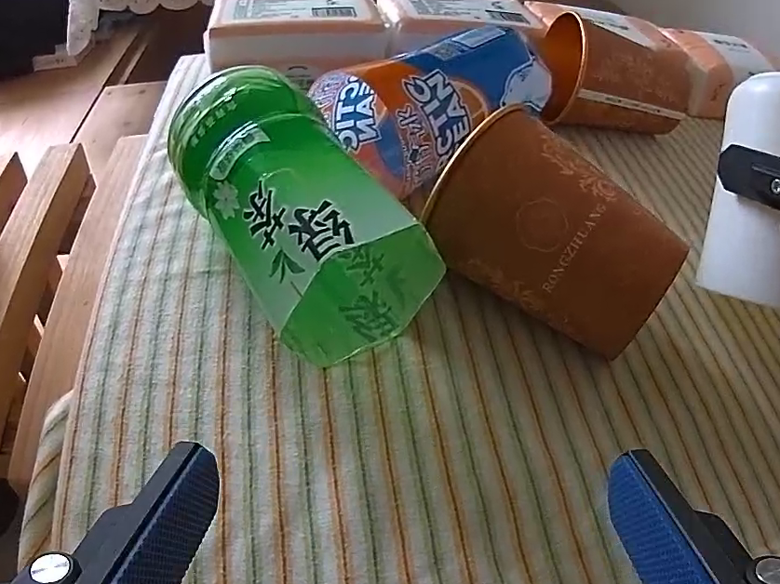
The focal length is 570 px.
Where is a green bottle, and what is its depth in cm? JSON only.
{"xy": [336, 263], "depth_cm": 16.4}
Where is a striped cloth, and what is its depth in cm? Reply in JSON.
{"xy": [413, 557], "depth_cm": 15.8}
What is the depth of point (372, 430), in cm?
18.7
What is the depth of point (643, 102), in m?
0.319
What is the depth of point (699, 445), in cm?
19.3
